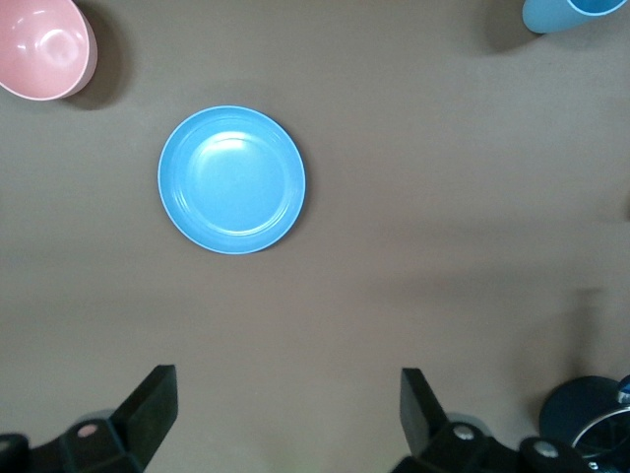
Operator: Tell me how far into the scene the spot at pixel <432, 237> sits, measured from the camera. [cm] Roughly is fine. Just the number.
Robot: 55
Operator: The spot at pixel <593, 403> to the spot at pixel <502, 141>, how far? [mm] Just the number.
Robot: 390
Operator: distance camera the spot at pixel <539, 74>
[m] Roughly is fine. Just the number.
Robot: 0.50
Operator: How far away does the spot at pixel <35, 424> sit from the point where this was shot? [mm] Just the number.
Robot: 626
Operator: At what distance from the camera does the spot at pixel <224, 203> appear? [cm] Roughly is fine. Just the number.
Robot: 54
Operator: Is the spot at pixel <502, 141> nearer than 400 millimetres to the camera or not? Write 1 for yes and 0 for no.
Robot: 0
